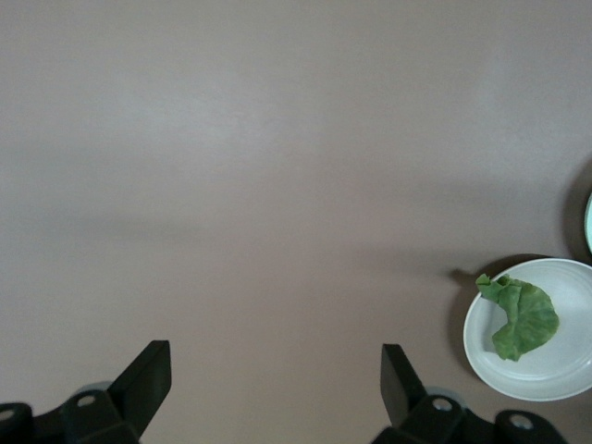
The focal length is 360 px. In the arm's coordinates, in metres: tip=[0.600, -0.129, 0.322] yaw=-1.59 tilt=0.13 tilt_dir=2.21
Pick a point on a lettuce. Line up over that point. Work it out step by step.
Lettuce: pixel (533, 319)
Going straight down, the gripper lands at: (316, 231)
Gap right in the image: about 0.278 m
Gap up in the image: about -0.113 m
Image right, in the arm's axes = (cos(yaw), sin(yaw)) = (cos(-1.59), sin(-1.59)) = (-0.019, -1.000)
Image up, in the arm's axes = (-sin(yaw), cos(yaw)) = (1.000, -0.019)
Move = gap right * image right + gap up * image up = 0.278 * (-0.019, -1.000) + (-0.113) * (1.000, -0.019) = (-0.118, -0.276) m
Target = tip + move = (0.600, -0.129) + (-0.118, -0.276) = (0.482, -0.405) m
Length of the move = sqrt((-0.118)^2 + (-0.276)^2) = 0.300 m
Lined up already (within 0.02 m)? 0.300 >= 0.02, so no
